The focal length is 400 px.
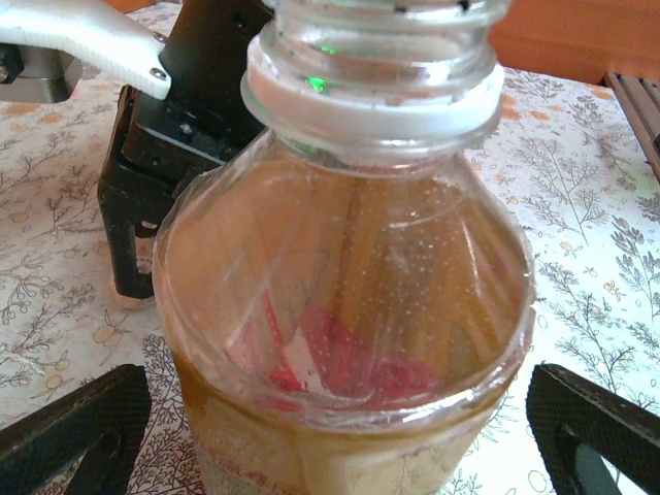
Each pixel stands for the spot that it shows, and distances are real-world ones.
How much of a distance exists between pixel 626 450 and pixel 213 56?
0.500ft

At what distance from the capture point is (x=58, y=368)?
19.2cm

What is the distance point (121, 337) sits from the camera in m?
0.207

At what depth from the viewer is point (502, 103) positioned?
18.62 inches

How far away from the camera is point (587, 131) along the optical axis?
1.434 ft

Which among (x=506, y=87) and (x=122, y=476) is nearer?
(x=122, y=476)

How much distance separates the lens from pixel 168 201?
0.494 ft

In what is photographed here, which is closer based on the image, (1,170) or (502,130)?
(1,170)

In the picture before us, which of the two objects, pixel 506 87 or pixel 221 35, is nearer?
pixel 221 35

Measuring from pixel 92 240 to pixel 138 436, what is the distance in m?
0.201

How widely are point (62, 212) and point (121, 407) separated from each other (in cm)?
24.0

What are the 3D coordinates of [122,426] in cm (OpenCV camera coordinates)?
(-4.5, 3.9, 8.6)

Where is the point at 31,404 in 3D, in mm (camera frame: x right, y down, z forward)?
(-134, 71, 179)

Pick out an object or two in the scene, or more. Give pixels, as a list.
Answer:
- bottle [340,309]

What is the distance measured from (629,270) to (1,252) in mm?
411

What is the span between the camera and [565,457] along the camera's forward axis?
0.264ft

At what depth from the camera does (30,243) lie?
24.9 cm

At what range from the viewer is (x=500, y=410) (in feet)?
0.640
